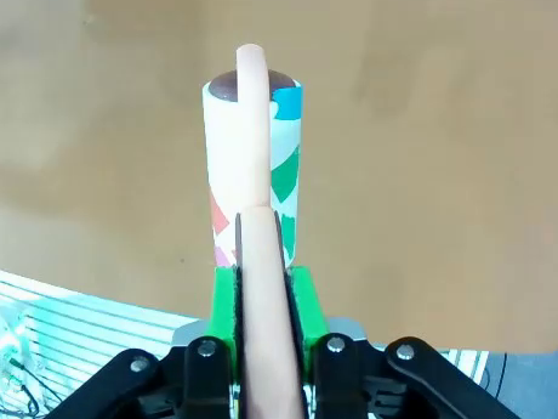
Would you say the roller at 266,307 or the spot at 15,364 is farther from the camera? the spot at 15,364
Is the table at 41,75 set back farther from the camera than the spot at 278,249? yes
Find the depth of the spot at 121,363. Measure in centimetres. 10.7 centimetres
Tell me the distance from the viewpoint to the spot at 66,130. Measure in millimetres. 535 millimetres
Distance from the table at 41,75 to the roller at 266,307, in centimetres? 54.7 centimetres
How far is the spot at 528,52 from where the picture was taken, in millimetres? 382 millimetres
